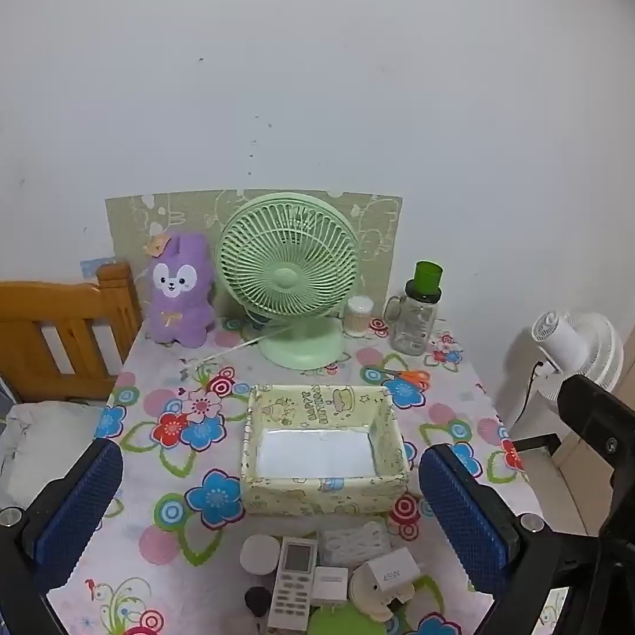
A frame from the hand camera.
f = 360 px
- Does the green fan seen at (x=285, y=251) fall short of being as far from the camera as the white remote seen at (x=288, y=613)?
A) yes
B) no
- B) no
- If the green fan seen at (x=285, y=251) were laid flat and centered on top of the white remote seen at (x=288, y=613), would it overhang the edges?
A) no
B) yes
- B) yes
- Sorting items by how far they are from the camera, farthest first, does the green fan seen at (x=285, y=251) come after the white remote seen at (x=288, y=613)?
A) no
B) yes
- A) no
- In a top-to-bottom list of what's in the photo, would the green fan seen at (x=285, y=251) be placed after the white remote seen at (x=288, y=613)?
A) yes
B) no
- B) no
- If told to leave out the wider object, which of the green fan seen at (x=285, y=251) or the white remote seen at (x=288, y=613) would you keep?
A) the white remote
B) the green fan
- A) the white remote
